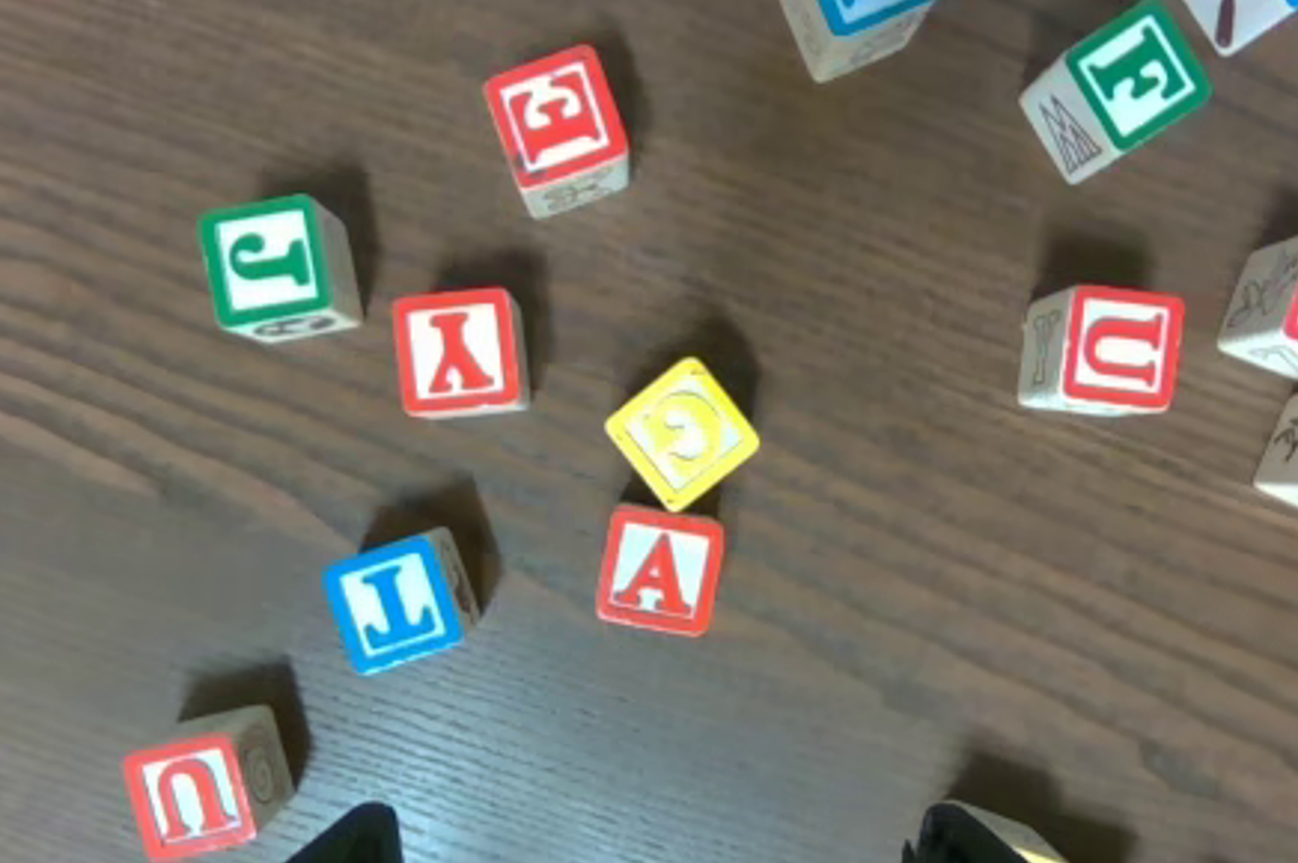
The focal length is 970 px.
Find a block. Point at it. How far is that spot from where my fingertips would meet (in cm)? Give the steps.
Where the fingertips would meet: pixel (640, 861), depth ~ 9.5 cm
Block: pixel (680, 430), depth ~ 25.1 cm
Ahead = object depth - fingertip depth = 25.1 - 9.5 = 15.6 cm
Right of the fingertips ~ 0.9 cm
Down from the fingertips ~ -5.7 cm
Total distance = sqrt(ahead**2 + right**2 + down**2) = sqrt(15.6**2 + 0.9**2 + (-5.7)**2) = 16.6 cm
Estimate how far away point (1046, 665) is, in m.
0.287
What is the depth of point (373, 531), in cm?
28.1
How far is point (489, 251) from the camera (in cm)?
27.7
